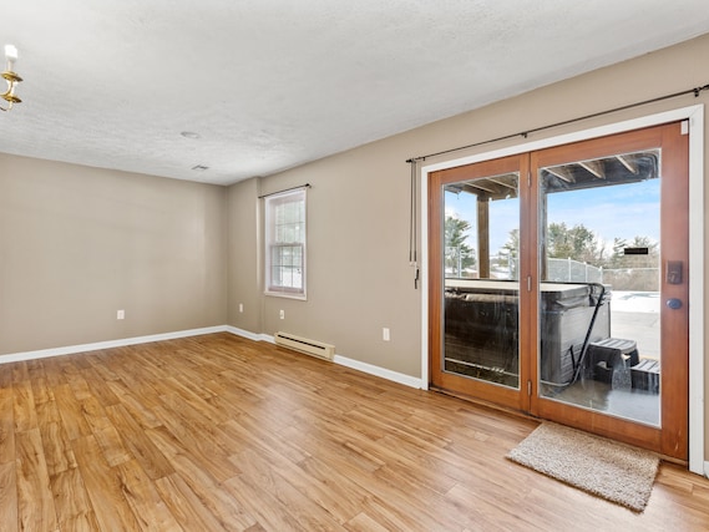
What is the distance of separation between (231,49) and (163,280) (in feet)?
13.9

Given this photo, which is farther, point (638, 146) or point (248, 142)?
point (248, 142)

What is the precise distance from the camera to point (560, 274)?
266 centimetres

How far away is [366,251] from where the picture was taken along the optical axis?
396cm

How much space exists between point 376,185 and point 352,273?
3.34 feet

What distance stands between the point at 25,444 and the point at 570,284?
3.87 metres

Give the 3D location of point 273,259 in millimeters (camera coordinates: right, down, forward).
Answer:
(-1221, -96, 5510)

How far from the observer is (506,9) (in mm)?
1844

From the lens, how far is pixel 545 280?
272 cm

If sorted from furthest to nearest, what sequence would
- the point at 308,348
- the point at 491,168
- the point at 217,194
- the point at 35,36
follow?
the point at 217,194 > the point at 308,348 > the point at 491,168 > the point at 35,36

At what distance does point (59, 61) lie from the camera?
2.31m

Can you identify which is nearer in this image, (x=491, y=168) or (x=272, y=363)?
(x=491, y=168)

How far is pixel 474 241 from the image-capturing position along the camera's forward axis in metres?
3.15

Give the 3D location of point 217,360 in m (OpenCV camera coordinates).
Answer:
(-1.64, 1.14, 4.38)

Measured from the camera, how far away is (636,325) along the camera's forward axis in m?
2.35

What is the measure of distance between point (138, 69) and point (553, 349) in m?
3.50

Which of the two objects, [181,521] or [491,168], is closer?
[181,521]

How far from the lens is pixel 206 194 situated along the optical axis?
19.5ft

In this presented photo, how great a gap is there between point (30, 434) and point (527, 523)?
10.4 feet

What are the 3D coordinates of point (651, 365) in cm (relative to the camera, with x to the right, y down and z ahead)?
(186, 63, 229)

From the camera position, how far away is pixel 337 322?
4329 mm

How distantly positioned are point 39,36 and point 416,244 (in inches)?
117

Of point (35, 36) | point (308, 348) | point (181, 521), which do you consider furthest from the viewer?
point (308, 348)
